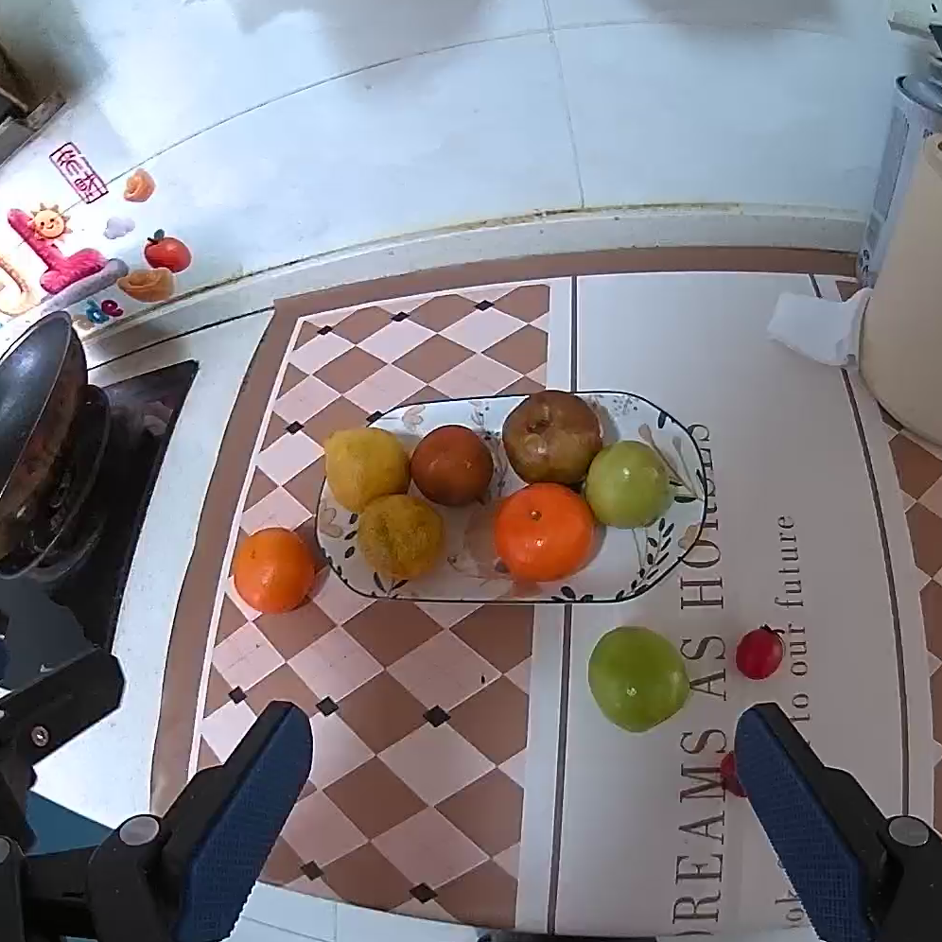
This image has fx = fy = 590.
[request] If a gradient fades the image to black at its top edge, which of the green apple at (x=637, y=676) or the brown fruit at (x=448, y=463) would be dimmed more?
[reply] The brown fruit
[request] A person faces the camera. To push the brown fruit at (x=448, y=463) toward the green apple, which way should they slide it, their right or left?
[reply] Left
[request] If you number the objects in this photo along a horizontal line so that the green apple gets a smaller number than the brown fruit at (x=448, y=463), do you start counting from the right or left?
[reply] Right
